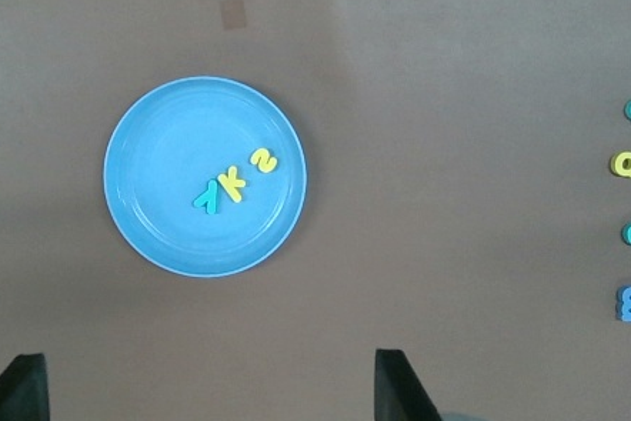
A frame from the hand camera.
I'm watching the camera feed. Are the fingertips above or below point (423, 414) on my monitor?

above

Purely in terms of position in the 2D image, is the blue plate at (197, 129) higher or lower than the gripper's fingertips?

higher

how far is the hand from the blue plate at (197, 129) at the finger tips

about 399 mm

